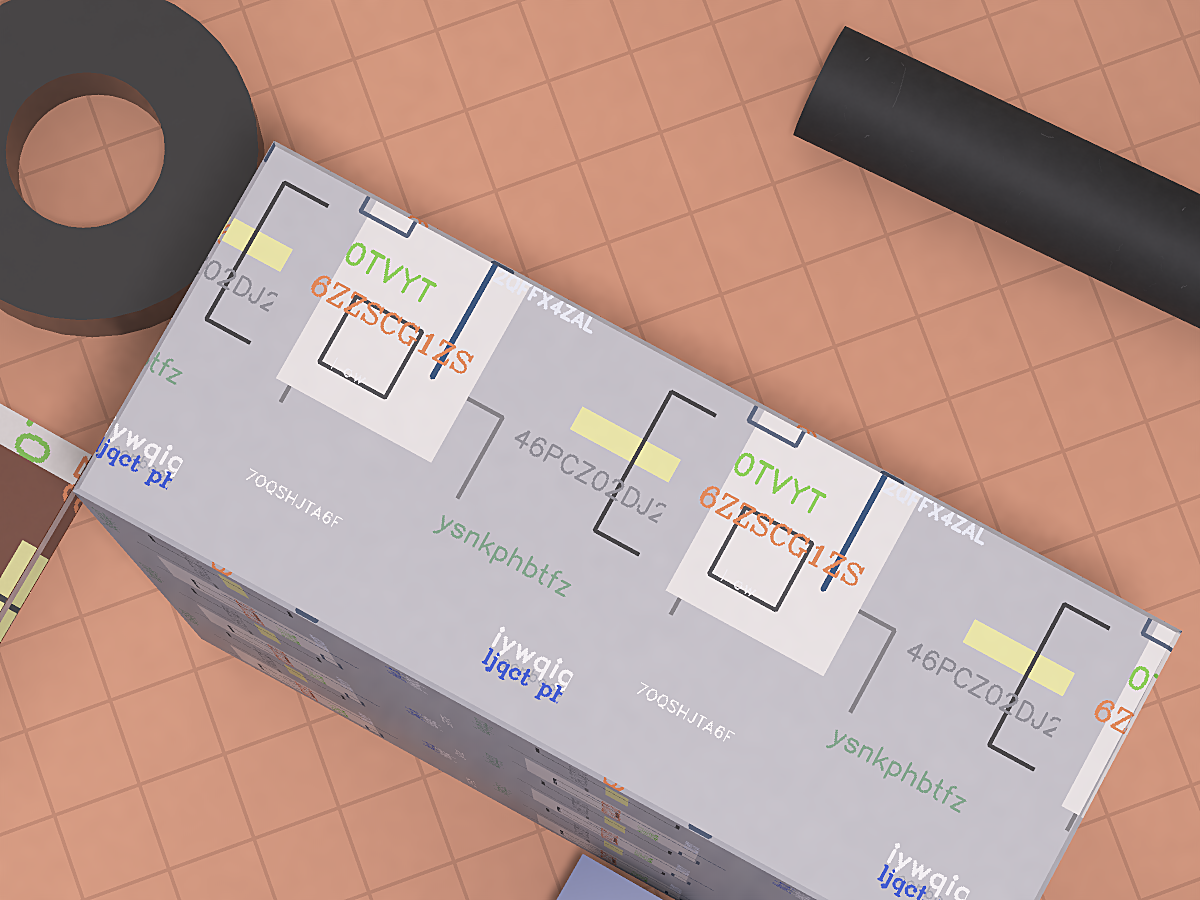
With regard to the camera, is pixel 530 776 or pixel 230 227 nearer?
pixel 230 227

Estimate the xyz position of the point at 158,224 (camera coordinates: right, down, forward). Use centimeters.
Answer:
(-8.9, -4.5, 83.4)

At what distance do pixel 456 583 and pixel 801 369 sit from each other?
0.230 metres

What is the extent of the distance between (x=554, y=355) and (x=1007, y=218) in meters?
0.219

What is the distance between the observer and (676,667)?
2.064 feet

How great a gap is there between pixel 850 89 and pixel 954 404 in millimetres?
69

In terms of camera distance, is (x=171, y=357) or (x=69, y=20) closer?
(x=171, y=357)

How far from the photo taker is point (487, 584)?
631 mm

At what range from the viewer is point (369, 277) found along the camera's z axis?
0.638 meters

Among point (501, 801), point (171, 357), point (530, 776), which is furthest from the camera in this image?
point (501, 801)

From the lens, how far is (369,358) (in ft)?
2.087

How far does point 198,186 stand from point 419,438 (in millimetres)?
214

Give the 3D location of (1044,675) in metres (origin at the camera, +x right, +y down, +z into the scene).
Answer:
(0.067, 0.034, 0.629)

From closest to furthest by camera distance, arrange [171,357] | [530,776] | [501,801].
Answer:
1. [171,357]
2. [530,776]
3. [501,801]

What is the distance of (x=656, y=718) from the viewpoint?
2.060 ft

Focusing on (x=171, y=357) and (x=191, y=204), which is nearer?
(x=171, y=357)

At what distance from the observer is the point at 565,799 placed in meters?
0.713

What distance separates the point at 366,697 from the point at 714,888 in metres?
0.070

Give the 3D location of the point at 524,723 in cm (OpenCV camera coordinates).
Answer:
(-1.1, 4.1, 62.8)

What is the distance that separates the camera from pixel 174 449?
2.080 feet

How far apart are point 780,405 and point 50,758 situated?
16.4 cm

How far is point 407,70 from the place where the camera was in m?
0.859

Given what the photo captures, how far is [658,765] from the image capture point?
0.627 meters
